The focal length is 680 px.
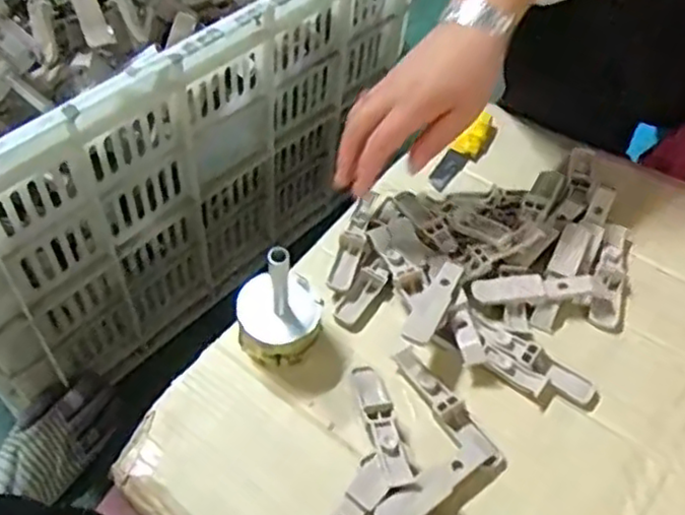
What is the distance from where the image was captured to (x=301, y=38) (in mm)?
715

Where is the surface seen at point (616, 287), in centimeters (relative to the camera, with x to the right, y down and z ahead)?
(21.4, 2.3, 57.9)

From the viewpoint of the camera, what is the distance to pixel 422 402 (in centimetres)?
50.7

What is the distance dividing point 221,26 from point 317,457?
384mm

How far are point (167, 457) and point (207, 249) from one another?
400 millimetres

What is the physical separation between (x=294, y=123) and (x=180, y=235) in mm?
191

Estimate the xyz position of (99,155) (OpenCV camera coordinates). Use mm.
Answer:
(-222, -93, 596)

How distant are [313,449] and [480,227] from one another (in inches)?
9.36

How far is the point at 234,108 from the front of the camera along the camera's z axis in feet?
2.31

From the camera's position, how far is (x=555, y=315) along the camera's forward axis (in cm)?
56.1

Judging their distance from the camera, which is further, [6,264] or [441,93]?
[6,264]

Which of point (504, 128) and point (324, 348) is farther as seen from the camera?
point (504, 128)

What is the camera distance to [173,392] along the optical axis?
0.51 m

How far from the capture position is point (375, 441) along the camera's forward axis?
0.47 m

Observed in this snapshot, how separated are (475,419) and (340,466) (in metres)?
0.10

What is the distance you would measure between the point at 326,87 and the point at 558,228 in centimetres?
33.7

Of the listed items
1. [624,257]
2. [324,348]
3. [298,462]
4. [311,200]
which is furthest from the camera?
[311,200]

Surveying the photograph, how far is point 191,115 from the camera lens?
2.152 ft

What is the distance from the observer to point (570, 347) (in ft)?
1.80

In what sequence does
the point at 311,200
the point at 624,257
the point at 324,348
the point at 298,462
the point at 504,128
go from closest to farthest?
the point at 298,462 → the point at 324,348 → the point at 624,257 → the point at 504,128 → the point at 311,200

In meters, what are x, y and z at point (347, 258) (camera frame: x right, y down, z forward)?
(0.003, 0.000, 0.571)

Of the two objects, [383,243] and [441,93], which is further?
[383,243]

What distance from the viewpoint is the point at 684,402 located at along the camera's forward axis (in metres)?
0.53
